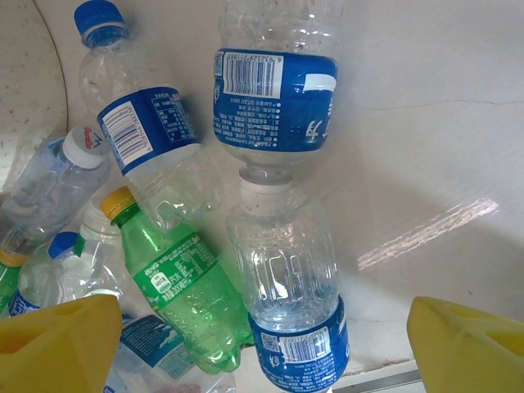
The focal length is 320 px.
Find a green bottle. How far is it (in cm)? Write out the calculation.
Location: (177, 273)
Edges: (121, 188), (238, 365)
Size in the image = √((238 - 121)² + (365 - 188)²) = 212 px
True size ≈ 16.0 cm
Distance = focal length · true size / size in the image = 320 · 16.0 / 212 = 24.2 cm
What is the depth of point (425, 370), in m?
0.09
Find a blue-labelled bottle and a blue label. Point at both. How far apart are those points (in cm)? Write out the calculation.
Blue-labelled bottle: at (128, 89), depth ≈ 19.6 cm
Blue label: at (304, 362), depth ≈ 19.0 cm
Difference across the image ≈ 19.6 cm
Depth difference = 19.6 - 19.0 = 0.6 cm
Distance = √(difference across the image² + depth difference²) = √(19.6² + 0.6²) = 19.6 cm
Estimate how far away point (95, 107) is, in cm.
20.4
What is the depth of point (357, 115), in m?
0.19
